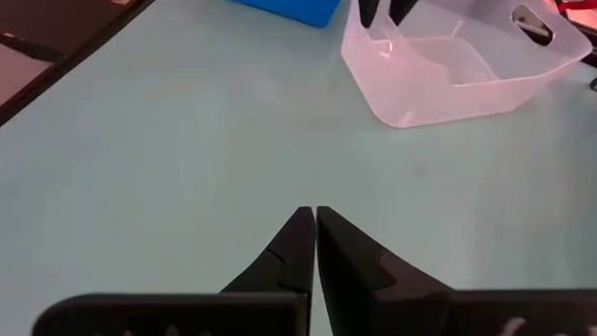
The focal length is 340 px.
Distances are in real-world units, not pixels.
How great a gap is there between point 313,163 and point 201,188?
90 mm

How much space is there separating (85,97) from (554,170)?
42.3cm

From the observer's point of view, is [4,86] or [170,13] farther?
[170,13]

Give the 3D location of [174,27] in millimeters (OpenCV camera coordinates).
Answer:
(-121, -138, 327)

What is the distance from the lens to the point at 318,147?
0.281 meters

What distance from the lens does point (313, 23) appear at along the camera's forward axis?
363 mm

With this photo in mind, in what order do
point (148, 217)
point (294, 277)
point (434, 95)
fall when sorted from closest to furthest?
point (294, 277), point (148, 217), point (434, 95)

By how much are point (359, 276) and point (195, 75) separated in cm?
27.4

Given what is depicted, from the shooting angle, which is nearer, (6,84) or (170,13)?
(6,84)

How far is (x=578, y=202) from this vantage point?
1.009 feet

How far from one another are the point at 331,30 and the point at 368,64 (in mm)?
81

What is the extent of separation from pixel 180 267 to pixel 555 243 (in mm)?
292

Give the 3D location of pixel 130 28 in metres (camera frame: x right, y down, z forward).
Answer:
(-0.159, -0.132, 0.314)

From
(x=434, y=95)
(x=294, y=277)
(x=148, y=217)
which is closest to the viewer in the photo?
(x=294, y=277)

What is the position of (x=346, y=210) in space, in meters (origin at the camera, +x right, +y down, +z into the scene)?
(0.036, 0.032, 0.255)

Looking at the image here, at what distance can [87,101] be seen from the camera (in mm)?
261

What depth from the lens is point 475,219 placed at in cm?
27.5

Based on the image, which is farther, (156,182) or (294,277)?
(156,182)

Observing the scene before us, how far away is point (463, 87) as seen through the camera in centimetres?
28.4

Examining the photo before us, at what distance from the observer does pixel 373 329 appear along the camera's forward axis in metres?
0.061

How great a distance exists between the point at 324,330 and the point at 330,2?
29.5cm

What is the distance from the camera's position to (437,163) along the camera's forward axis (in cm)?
29.9

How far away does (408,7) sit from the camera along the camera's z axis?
10.36 inches
